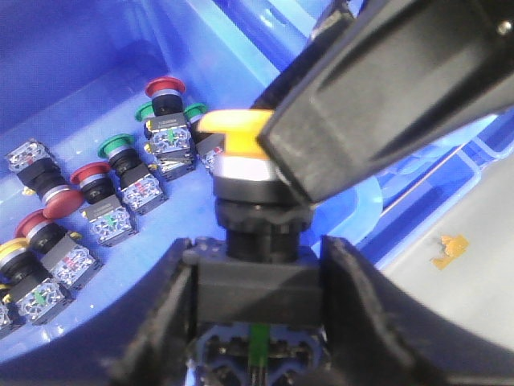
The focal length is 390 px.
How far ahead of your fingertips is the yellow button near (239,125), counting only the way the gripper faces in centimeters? 0.6
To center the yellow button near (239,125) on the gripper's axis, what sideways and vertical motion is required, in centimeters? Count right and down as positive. -0.4, -4.8
